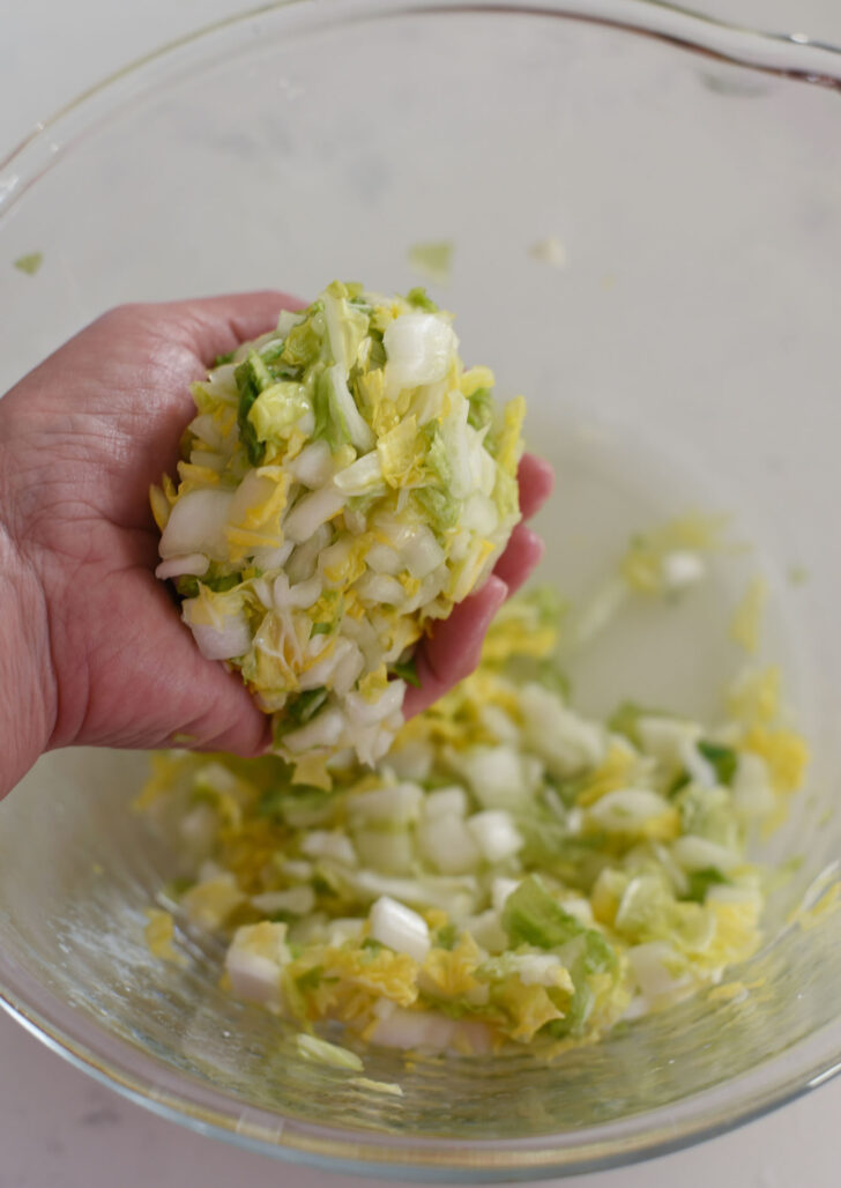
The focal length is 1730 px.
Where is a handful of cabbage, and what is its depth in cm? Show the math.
Pixel: (336, 513)
Opposite edges: (297, 777), (386, 299)
Span in the image = √((386 - 297)² + (777 - 299)²) = 486 px
Actual span ≈ 10.5 cm
Depth = focal length × actual span / span in the image = 1730 × 10.5 / 486 = 37.4 cm
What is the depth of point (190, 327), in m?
0.416
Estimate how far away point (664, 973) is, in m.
0.407
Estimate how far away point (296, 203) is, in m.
0.488
